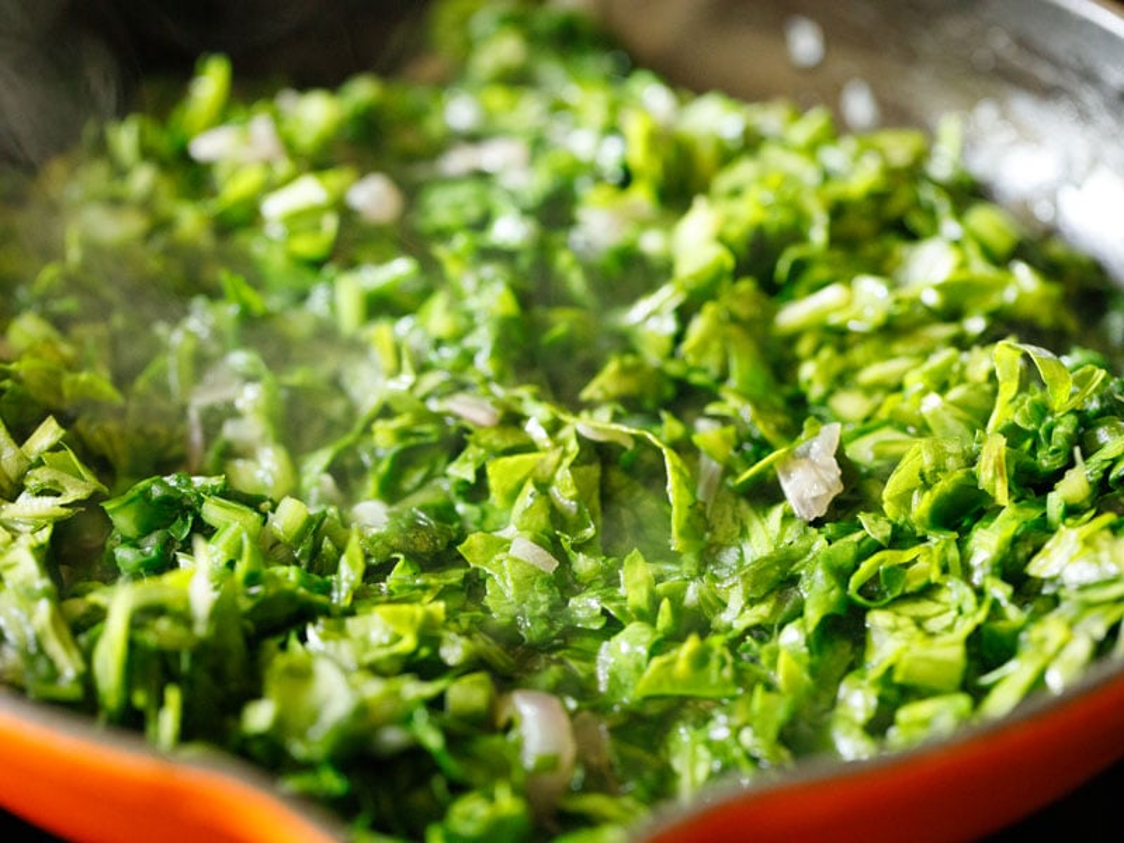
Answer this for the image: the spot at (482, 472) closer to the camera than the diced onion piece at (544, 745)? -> no
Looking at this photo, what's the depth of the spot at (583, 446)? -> About 12.2 inches from the camera.
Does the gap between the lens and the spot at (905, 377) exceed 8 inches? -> yes
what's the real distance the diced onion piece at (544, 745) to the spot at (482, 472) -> Roughly 2.8 inches.
